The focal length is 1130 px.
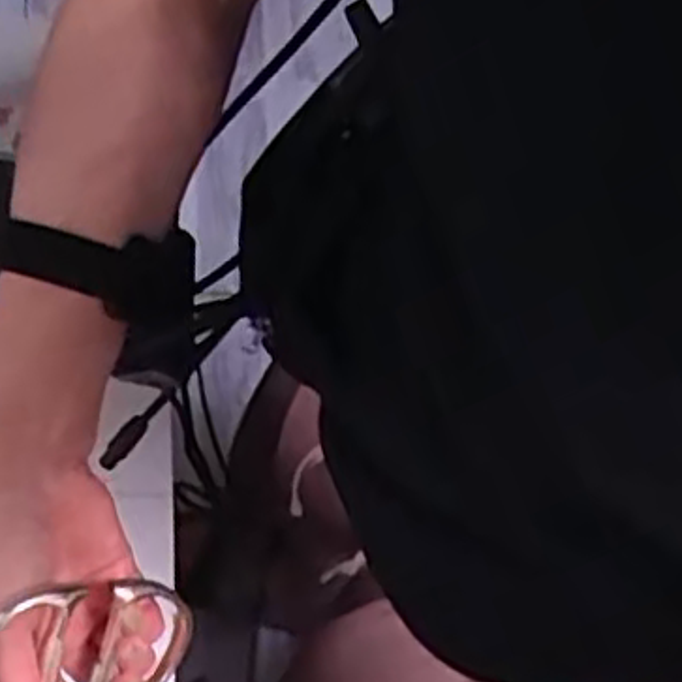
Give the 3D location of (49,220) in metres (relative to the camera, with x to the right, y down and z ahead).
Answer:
(-0.116, -0.048, 0.444)

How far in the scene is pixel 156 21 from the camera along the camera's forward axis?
16.77 inches

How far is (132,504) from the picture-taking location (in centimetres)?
68.3

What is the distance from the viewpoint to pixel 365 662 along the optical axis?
64.8cm

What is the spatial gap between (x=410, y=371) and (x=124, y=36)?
0.538 ft

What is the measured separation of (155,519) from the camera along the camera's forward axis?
2.237 ft

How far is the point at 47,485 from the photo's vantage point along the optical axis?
0.459m

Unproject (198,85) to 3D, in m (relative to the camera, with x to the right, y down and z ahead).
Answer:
(-0.058, -0.101, 0.458)

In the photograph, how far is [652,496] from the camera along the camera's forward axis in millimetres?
361

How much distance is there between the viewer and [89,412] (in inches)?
18.17

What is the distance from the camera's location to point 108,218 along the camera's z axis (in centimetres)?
44.5

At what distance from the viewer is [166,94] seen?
446 millimetres

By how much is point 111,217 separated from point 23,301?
0.049 m

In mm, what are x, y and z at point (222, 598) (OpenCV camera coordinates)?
(-143, 312, 1342)
